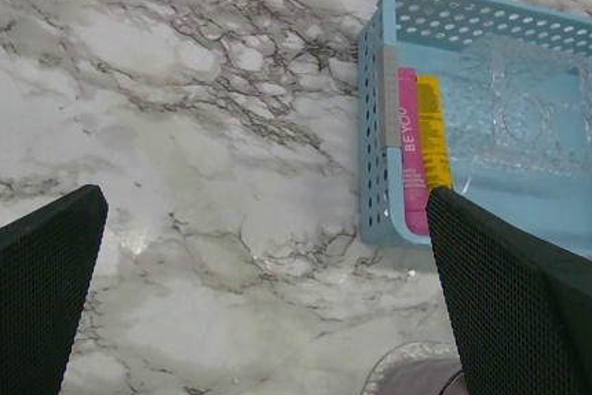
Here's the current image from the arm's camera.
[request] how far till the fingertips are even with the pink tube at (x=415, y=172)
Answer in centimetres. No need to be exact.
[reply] ~17 centimetres
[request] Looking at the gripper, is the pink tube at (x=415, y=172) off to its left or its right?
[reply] Right
